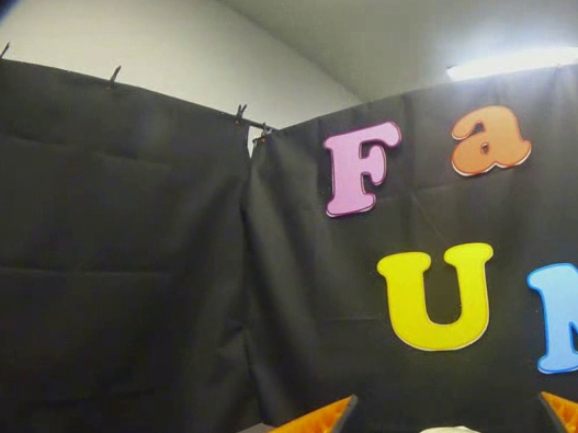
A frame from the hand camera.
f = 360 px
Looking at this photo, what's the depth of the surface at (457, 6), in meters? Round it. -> Estimated at 1.89 m.
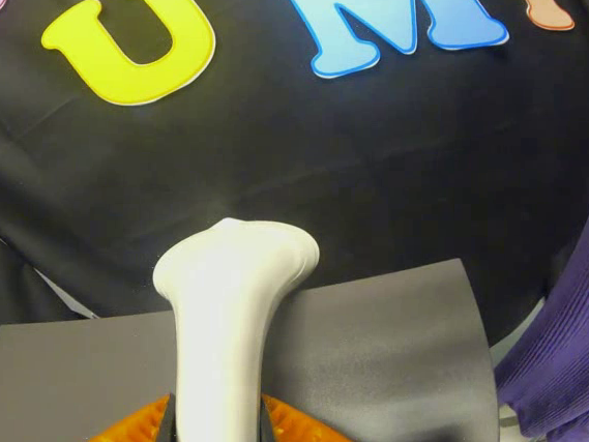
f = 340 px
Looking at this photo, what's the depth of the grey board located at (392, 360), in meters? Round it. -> Estimated at 0.17 m.
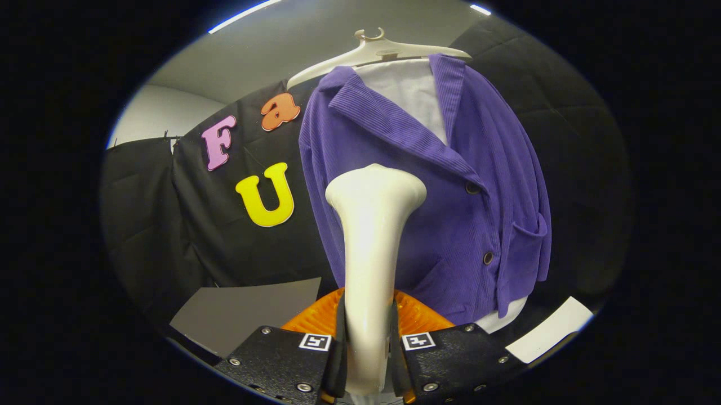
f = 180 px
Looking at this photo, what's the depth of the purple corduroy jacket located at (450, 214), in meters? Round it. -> Estimated at 0.23 m.
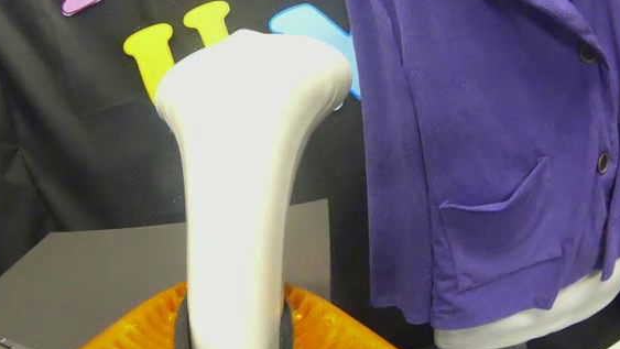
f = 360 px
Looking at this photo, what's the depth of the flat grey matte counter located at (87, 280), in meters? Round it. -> Estimated at 0.41 m.
